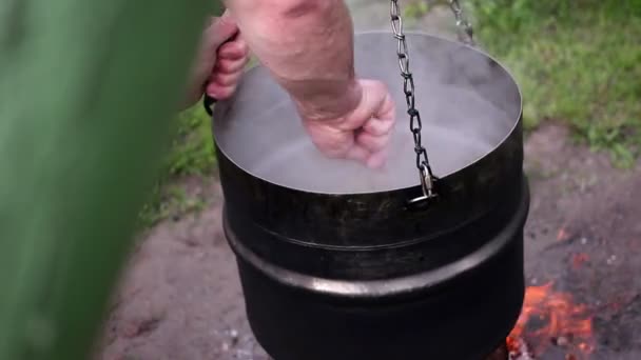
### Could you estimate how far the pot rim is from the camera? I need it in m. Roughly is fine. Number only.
1.4

